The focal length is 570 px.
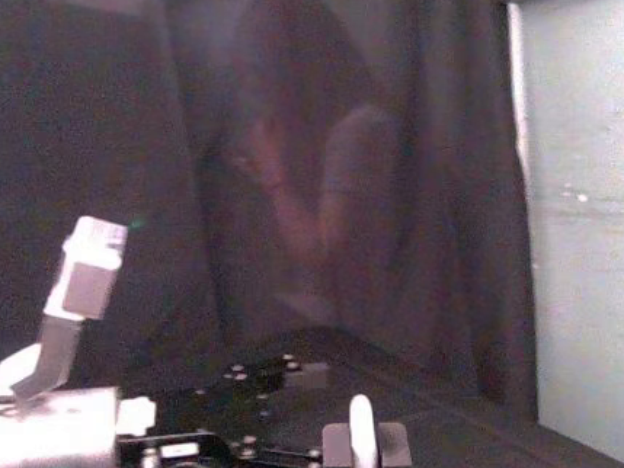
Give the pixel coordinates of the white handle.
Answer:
(361, 438)

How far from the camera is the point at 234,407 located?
0.394 metres

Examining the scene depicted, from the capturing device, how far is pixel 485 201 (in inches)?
34.00

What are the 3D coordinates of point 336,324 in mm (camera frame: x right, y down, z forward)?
(39, 143, 905)

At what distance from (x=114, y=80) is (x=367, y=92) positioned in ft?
1.146

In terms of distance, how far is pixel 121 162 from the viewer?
0.750 meters

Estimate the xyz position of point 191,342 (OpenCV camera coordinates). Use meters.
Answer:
(-0.174, 0.157, 0.836)

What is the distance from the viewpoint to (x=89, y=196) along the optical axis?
0.746 metres

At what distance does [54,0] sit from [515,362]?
0.816m

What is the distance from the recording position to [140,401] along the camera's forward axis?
1.277ft

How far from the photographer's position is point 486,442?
1.747ft

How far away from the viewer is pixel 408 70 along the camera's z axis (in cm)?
83.9

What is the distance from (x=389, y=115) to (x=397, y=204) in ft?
0.441

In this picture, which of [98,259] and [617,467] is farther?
[617,467]

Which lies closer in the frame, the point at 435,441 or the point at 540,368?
the point at 435,441

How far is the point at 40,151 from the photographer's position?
0.715 m

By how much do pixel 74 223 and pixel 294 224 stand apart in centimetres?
30.1
